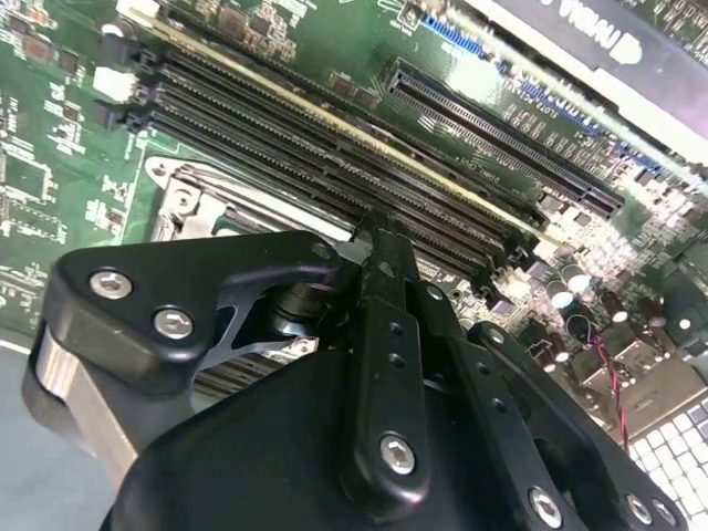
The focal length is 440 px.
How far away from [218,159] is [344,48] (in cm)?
5.8

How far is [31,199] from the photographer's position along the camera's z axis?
0.17 metres

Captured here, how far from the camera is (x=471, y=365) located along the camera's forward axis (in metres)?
0.09

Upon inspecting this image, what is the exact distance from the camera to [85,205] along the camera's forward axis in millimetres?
169

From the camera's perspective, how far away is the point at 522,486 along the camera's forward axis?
65mm

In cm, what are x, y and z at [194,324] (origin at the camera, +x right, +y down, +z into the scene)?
(-2.5, 1.0, 7.1)

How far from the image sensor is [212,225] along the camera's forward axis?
163mm

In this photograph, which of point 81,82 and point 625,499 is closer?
point 625,499

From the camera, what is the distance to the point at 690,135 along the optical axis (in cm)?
7.4

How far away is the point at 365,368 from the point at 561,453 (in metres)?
0.05

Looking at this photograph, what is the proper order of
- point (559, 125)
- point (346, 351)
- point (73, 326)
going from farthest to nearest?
1. point (559, 125)
2. point (346, 351)
3. point (73, 326)

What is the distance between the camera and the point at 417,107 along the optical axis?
5.35 inches

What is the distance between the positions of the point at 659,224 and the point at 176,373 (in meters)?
0.17

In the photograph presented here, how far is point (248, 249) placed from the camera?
96 mm

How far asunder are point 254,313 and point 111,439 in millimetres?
47

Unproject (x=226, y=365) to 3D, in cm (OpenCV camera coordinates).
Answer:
(-6.1, 4.9, 21.1)

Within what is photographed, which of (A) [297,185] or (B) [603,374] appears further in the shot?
(B) [603,374]

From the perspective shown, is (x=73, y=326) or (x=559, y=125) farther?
(x=559, y=125)

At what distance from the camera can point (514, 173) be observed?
153mm

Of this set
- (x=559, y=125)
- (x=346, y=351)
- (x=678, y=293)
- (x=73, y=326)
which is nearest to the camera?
(x=73, y=326)

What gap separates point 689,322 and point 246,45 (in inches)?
7.43

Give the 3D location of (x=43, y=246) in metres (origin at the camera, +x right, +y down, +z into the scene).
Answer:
(-0.129, -0.007, 0.181)

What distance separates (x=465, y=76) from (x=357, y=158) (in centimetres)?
4.3
